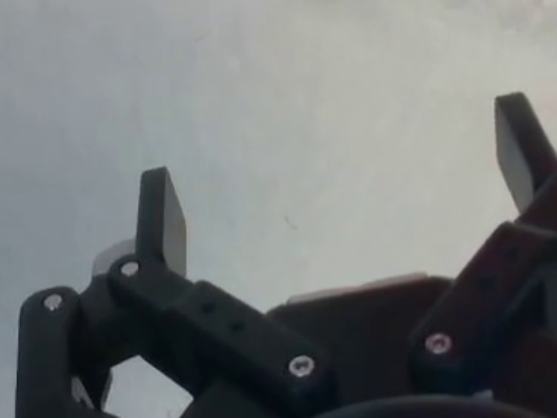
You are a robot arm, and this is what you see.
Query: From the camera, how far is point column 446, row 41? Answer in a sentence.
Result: The distance between the camera and point column 446, row 41 comes out to 16.5 in.
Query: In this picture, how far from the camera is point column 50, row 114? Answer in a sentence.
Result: The distance between the lens and point column 50, row 114 is 16.9 in.
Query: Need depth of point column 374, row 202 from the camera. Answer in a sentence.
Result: From the look of it, point column 374, row 202 is 18.5 in from the camera.
